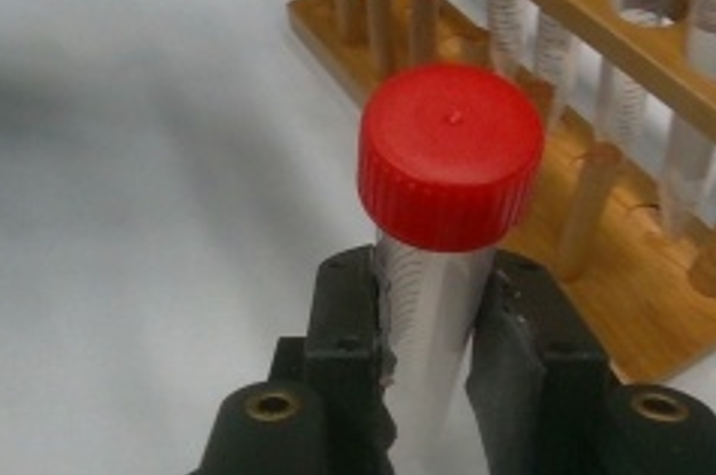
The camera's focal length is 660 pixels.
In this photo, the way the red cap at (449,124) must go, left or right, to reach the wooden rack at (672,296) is right.
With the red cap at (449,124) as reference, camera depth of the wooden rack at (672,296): farther.
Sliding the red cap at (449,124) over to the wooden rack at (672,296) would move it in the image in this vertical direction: down.
